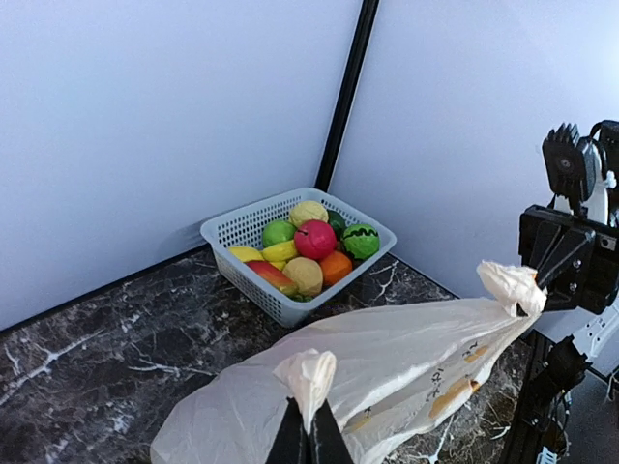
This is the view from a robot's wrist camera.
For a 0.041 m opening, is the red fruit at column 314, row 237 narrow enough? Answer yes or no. no
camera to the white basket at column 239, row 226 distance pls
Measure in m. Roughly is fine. 0.66 m
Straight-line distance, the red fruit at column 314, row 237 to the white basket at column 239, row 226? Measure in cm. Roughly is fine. 16 cm
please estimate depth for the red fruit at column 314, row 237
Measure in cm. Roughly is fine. 61 cm
